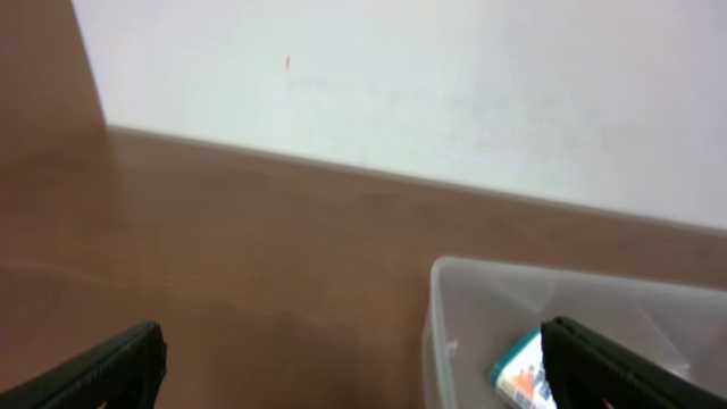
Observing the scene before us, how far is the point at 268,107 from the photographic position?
2.114ft

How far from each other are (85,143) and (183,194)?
9.88 inches

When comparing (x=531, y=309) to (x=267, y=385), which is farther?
(x=531, y=309)

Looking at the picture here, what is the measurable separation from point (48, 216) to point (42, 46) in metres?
0.285

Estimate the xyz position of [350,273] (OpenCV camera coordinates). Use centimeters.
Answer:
(-1.9, 8.2, 45.1)

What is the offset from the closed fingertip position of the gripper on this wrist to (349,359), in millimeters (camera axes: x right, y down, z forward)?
(-15, 114, 258)

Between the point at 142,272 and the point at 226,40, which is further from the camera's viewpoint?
the point at 226,40

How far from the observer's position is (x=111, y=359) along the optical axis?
0.242 feet

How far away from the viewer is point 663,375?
0.065 metres

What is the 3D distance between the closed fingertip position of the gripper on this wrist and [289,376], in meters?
0.275

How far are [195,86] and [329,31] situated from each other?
10.30 inches

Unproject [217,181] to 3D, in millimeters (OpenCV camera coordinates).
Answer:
(-237, -39, 586)

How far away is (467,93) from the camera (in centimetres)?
58.4

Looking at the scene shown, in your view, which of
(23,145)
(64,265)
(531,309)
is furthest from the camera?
(23,145)

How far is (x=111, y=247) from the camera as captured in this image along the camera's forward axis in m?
0.438

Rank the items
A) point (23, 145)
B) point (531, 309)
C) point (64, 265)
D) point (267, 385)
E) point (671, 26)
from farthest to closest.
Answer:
point (23, 145), point (671, 26), point (64, 265), point (531, 309), point (267, 385)

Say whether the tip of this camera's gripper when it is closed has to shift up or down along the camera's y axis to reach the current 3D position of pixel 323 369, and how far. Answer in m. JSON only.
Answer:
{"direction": "down", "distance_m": 0.119}

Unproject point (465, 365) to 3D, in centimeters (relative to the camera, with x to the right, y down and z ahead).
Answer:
(9.8, 15.7, 36.2)

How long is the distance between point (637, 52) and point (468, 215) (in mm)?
329

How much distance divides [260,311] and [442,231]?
28.4cm

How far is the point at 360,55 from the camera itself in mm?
578

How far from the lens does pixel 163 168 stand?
0.598 meters

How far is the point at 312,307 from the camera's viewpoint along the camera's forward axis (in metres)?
0.401

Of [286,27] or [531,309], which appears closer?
[531,309]

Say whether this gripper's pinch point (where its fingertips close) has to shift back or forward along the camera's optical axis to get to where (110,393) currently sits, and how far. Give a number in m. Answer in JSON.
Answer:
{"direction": "back", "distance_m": 0.021}

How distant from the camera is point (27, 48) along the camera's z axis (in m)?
0.536

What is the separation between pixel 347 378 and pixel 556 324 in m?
0.286
